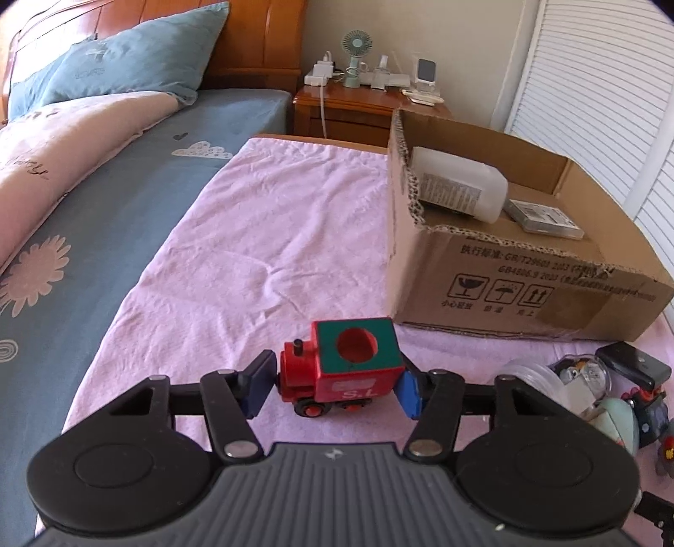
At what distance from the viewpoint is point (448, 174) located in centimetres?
22.5

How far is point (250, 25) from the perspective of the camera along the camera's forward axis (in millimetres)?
715

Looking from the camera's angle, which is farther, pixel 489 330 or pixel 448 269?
pixel 489 330

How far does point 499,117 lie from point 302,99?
825 millimetres

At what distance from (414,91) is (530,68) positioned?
0.52 m

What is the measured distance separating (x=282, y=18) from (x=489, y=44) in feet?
2.49

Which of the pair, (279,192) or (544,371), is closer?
(544,371)

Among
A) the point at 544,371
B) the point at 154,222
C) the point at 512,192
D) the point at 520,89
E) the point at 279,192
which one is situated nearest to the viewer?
the point at 544,371

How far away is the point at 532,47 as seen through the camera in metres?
0.74

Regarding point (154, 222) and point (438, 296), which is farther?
point (154, 222)

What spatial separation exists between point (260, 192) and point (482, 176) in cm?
19.6

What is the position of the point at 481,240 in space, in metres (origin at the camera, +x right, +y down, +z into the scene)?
(0.069, -0.020, 0.135)

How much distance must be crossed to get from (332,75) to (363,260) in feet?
2.97

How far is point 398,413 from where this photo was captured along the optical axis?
151 mm

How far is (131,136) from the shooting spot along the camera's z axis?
1.738ft

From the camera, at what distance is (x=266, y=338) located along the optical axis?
176mm

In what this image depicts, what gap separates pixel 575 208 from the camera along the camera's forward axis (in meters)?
0.30

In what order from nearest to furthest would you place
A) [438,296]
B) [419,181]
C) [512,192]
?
[438,296] → [419,181] → [512,192]

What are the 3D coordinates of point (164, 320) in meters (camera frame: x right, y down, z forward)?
(-0.106, 0.024, 0.176)

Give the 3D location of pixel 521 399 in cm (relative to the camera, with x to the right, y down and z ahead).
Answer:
(5.8, 3.6, 7.9)

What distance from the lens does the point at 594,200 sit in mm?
257

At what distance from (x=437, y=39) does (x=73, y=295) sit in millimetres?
1269

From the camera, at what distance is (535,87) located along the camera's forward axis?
788 millimetres
